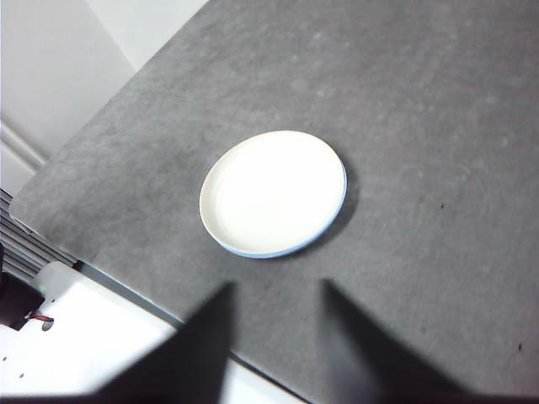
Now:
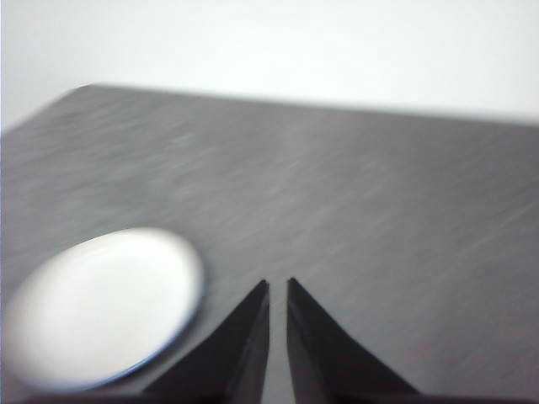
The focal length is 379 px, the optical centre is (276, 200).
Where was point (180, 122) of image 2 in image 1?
[315, 17]
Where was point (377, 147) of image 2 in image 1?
out of view
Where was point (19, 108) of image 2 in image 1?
[166, 27]
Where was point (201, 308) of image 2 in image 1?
[347, 203]
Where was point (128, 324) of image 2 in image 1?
[286, 213]
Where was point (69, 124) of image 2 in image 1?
[212, 34]
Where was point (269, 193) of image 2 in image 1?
[417, 83]
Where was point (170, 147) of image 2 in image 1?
[307, 46]
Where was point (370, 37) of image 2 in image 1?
out of view
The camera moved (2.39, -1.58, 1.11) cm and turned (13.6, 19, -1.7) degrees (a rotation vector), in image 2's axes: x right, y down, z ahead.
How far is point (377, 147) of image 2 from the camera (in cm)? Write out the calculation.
Same point in image 1: out of view, so can't triangulate
Estimated depth ≈ 72.1 cm
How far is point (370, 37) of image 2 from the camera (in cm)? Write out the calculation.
Same point in image 1: out of view, so can't triangulate
Estimated depth ≈ 73.2 cm
